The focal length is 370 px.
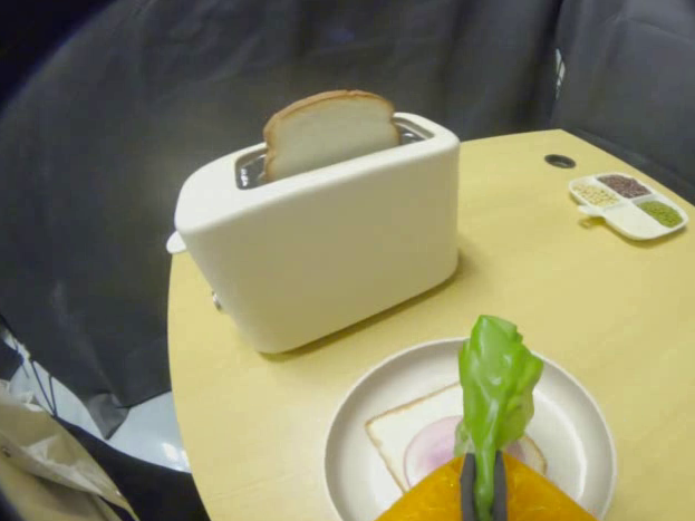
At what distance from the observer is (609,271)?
1.073 ft

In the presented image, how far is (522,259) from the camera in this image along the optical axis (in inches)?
14.47

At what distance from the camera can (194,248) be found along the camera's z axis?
0.753ft

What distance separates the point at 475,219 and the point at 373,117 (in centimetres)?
25.3

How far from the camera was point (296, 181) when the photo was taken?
0.235 m

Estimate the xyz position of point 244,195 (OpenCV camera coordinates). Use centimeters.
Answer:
(-7.0, -4.9, 23.4)

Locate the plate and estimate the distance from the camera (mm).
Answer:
[364,484], 208 mm

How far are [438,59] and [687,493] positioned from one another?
0.954m

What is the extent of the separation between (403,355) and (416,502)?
0.175 metres

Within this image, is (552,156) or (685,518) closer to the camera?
(685,518)

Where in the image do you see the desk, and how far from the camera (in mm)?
[659, 350], 238 mm

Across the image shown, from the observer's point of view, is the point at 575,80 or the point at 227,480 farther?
the point at 575,80

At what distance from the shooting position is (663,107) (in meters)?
0.466

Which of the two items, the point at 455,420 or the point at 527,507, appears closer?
the point at 527,507

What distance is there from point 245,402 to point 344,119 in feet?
0.885

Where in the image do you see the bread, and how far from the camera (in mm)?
(408, 437), 211 mm

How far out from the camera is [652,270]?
1.031 feet

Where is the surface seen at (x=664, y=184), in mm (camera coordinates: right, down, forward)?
(604, -216, 524)

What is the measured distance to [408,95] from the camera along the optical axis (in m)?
0.771

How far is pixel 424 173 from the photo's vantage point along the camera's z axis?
250mm
